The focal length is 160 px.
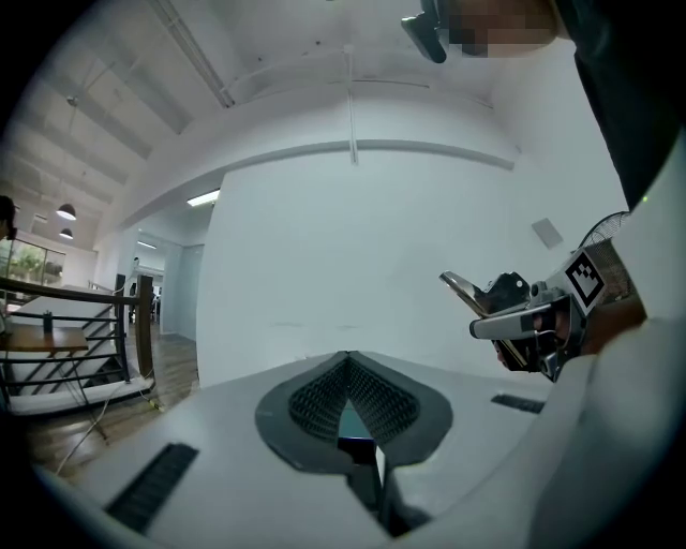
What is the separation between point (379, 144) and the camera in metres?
0.898

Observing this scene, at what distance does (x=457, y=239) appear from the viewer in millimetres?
770

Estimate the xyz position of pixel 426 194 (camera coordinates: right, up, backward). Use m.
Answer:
(0.478, 0.459, -0.833)

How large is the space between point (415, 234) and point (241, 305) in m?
1.031

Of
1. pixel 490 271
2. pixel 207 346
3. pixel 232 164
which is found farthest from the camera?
pixel 232 164

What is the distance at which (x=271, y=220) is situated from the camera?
0.898 meters

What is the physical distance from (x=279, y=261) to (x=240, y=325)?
43.3 centimetres

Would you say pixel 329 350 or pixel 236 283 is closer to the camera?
pixel 329 350

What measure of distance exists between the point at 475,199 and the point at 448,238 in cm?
37.6

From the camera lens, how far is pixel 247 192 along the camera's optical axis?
970 millimetres

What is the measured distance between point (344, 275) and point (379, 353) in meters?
0.416

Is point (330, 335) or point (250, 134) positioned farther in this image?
point (250, 134)

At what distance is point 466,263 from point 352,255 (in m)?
0.618

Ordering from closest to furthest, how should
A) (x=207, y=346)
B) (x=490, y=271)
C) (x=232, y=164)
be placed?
(x=490, y=271) < (x=207, y=346) < (x=232, y=164)

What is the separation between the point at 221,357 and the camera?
0.780m

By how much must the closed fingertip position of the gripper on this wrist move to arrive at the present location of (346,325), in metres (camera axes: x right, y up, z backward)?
(0.005, -0.197, -0.641)

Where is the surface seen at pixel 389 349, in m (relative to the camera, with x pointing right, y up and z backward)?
(0.215, -0.360, -0.710)

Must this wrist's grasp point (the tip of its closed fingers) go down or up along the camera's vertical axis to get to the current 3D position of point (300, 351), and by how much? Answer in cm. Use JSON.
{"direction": "down", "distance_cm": 33.7}

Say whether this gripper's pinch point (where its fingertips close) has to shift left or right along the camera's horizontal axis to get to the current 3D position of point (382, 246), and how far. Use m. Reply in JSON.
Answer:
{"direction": "right", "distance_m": 0.185}

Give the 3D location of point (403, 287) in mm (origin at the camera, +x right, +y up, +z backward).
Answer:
(288, -72, -756)

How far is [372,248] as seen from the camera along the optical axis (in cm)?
80.6

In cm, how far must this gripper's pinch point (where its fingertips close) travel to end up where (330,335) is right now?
68.9

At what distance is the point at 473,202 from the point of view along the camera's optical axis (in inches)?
31.41

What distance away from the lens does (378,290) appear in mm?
766

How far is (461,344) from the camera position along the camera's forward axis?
67.3cm

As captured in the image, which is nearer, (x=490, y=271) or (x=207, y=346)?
(x=490, y=271)

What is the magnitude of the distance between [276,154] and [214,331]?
4.174ft
